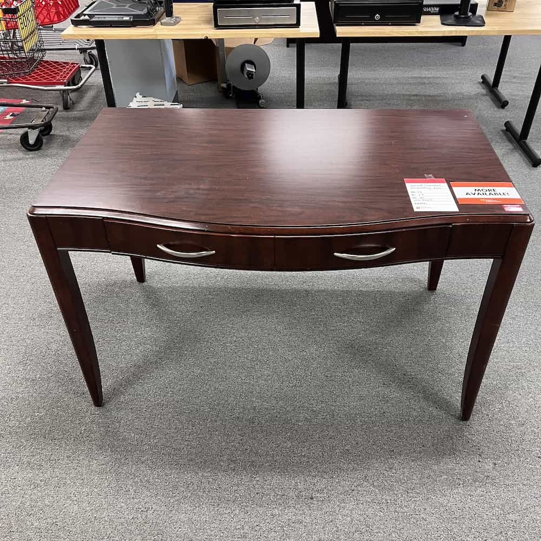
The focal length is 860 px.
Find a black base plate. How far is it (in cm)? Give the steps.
Pixel: (462, 20)
Opposite edges: (441, 20), (484, 21)
Apparent span = sqrt((484 - 441)^2 + (21 - 20)^2) = 43 px
Physical span: about 18.7 cm
Distance = focal length * physical span / apparent span = 860 * 18.7 / 43 = 374.0 cm
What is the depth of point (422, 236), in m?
2.527
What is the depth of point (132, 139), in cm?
280.6
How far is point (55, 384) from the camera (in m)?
2.945
